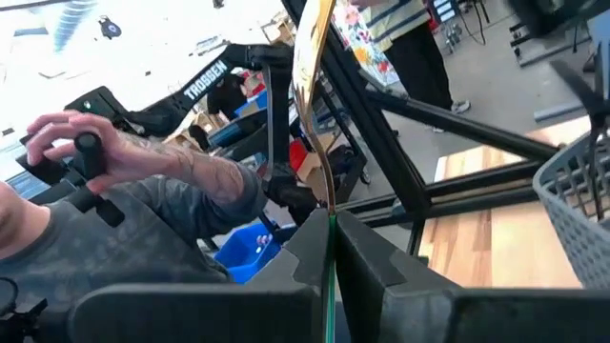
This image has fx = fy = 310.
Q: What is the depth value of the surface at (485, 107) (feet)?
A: 7 ft.
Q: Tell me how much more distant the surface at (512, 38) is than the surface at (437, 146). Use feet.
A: 2 ft.
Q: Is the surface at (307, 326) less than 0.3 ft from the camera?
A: Yes.
